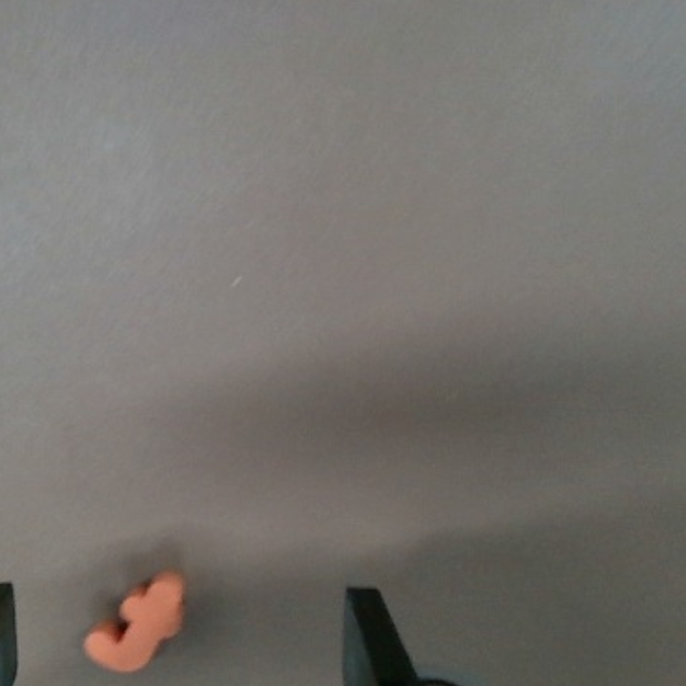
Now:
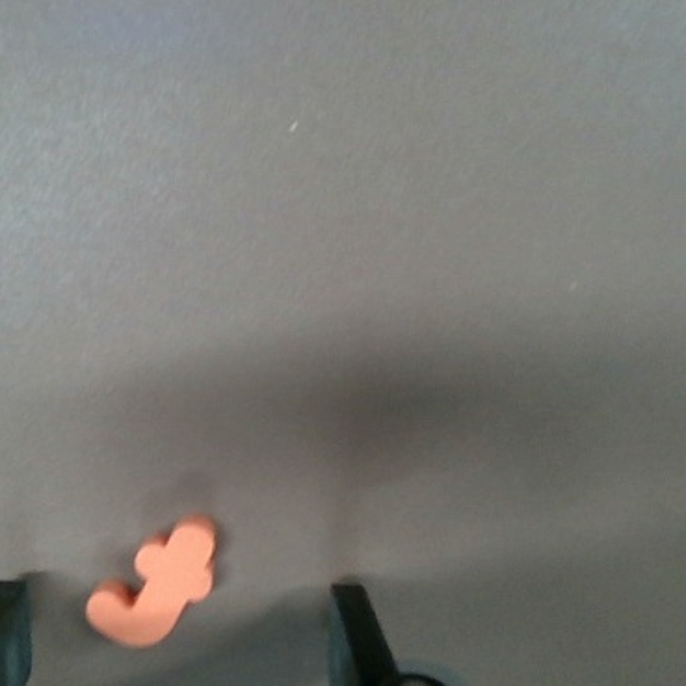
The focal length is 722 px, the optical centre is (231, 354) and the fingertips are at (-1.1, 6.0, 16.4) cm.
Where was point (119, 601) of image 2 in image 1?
[110, 638]
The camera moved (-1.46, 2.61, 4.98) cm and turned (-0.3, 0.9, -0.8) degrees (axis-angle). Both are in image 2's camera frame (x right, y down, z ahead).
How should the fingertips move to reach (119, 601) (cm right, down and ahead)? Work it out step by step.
Same point in image 1: (110, 638)
Lens distortion: small
Corrected for the turn = (110, 638) rotated by (0.3, -0.9, 0.8) degrees = (95, 633)
Disparity in y = 633 - 601 = 32 px
Pixels from centre = 633 - 354 = 279 px
Depth = (focal length * move down - pixels from centre * move ahead) / disparity = (722 * 2.61 - 279 * 4.98) / 32 = (1884.42 - 1389.42) / 32 = 495 / 32 = 15.5 cm
Right of the camera = (x - centre x) * depth / focal length = (119 - 231) * 15.5 / 722 = -2.4 cm
Down from the camera = (y - centre y) * depth / focal length = (601 - 354) * 15.5 / 722 = 5.3 cm
From the fingertips = (right, down, depth) - fingertips = (-2.4, 5.3, 15.5) - (-1.1, 6.0, 16.4) = (-1.3, -0.7, -0.9) cm
If I closed now, would that point be between the fingertips? yes
